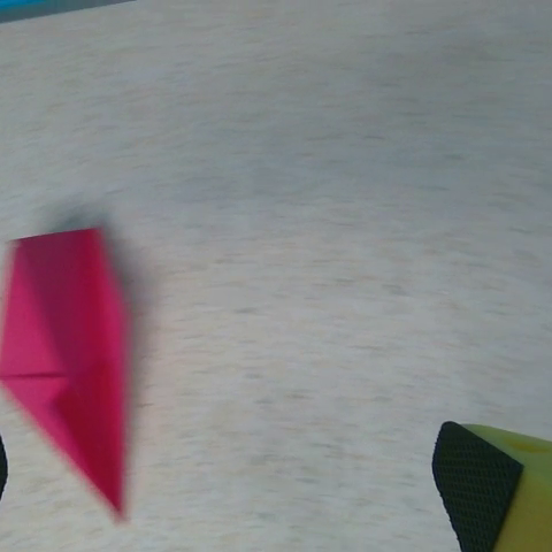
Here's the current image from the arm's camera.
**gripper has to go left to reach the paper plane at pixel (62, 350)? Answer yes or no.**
Yes.

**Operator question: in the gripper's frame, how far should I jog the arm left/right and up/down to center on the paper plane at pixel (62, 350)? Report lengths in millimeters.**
98 millimeters to the left and 93 millimeters down.

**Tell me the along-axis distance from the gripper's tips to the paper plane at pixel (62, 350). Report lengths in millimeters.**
168 millimeters.

